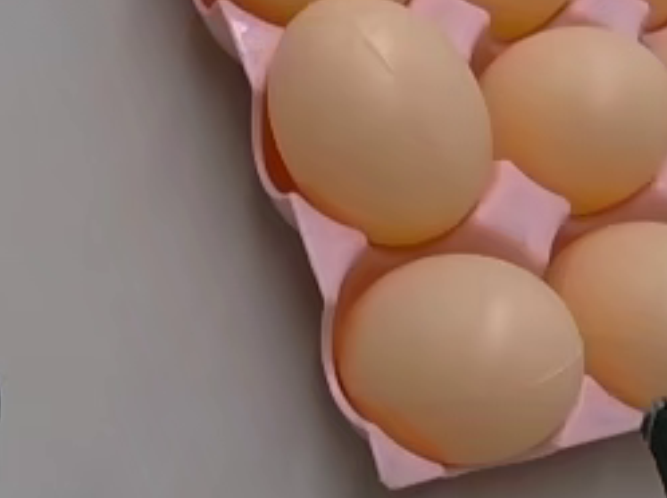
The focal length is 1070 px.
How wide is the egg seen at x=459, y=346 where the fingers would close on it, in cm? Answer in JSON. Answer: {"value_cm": 4.4}
